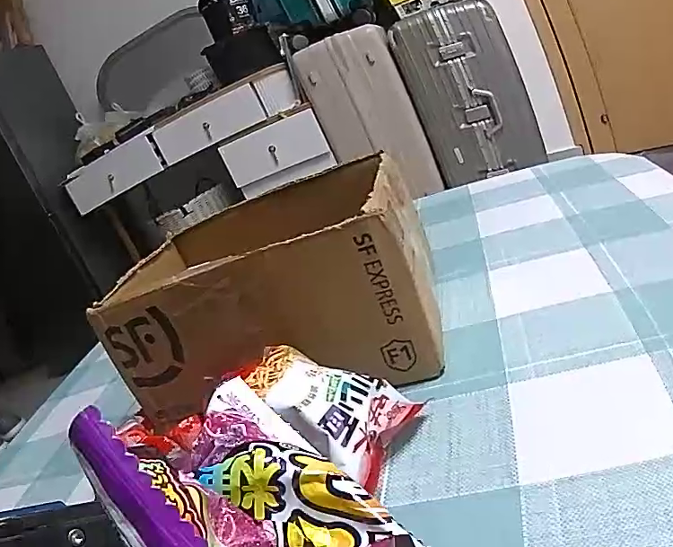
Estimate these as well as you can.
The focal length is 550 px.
Locate the checked desk and estimate the distance from the camera (millimetres).
670,478, 178 mm
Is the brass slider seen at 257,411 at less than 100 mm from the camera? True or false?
no brass slider in this image
Looking at this photo, is point 433,216 farther from the camera than point 86,216? True or false?
false
Give me the range from the camera to point 430,312. (in millimetres)
307
